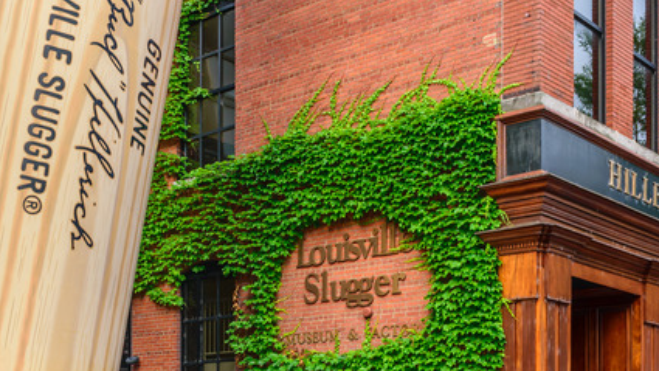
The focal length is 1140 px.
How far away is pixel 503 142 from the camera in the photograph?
14445 millimetres

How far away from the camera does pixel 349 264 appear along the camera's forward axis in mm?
16117

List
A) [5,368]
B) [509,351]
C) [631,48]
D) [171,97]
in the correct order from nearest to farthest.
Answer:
[5,368] → [509,351] → [631,48] → [171,97]

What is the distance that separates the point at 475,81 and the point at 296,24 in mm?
3782

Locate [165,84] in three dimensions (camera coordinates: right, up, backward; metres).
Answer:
(-1.77, 1.08, -12.33)

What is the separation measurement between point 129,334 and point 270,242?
4169mm

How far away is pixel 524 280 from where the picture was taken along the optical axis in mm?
14005

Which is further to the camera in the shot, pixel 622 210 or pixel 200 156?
pixel 200 156

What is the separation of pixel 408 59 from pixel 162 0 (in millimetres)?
4698

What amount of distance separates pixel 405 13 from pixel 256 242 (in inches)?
165

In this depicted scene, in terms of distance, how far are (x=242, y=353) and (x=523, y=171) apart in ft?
18.5

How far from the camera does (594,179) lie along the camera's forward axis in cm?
1510

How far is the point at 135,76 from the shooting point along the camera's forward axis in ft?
38.7

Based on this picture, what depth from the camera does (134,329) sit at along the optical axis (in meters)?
19.9

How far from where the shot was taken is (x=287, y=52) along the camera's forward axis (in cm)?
1770

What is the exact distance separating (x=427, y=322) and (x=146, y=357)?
21.5ft

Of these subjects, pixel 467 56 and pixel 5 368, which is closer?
pixel 5 368

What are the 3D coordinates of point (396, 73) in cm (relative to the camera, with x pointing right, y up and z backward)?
(93, 156, -1597)

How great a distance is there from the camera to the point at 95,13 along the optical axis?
1139cm

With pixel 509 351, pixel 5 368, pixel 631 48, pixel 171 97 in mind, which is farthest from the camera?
pixel 171 97

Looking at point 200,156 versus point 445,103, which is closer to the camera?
point 445,103

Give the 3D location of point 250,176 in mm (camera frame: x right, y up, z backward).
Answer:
(-1219, 142, -17632)

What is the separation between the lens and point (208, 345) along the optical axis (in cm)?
1858
